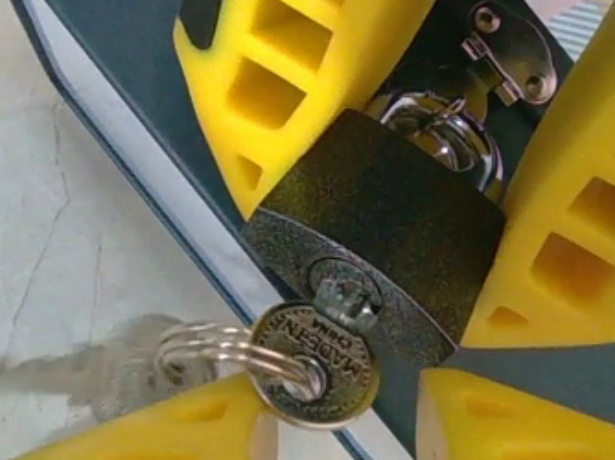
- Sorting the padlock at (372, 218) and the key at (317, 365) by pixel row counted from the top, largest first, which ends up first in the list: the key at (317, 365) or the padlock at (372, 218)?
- the key
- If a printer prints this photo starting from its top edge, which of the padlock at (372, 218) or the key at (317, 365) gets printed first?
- the padlock
